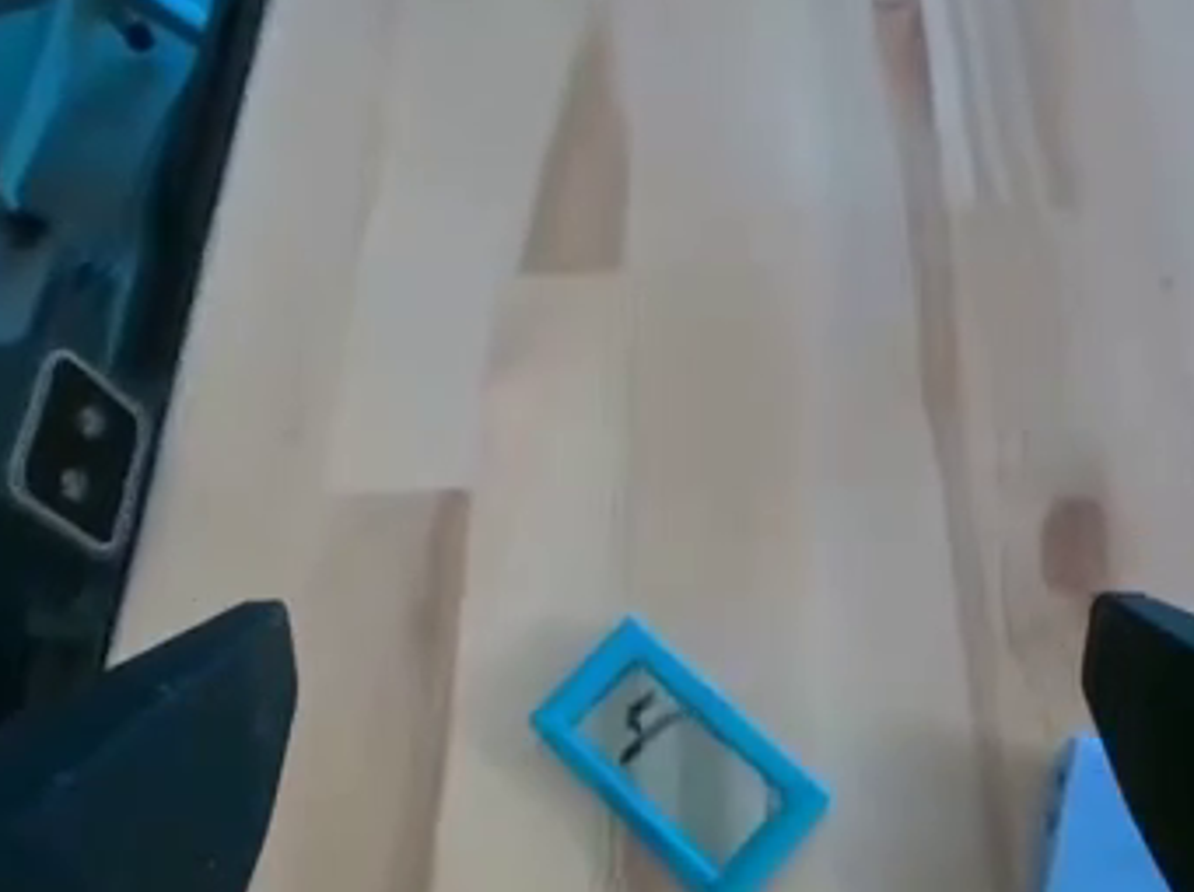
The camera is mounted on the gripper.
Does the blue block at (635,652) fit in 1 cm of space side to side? no
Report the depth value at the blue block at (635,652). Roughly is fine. 27 cm
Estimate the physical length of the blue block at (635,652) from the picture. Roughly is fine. 6 cm
